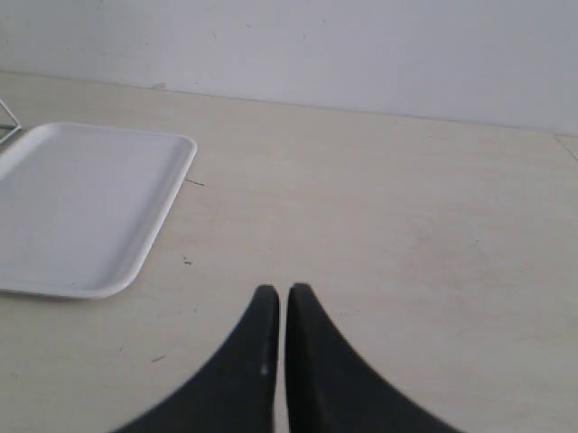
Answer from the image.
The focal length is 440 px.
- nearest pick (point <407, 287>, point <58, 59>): point <407, 287>
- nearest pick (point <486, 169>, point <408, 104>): point <486, 169>
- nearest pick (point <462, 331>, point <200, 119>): point <462, 331>
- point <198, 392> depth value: 6.9 cm
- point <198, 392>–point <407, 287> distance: 33.0 cm
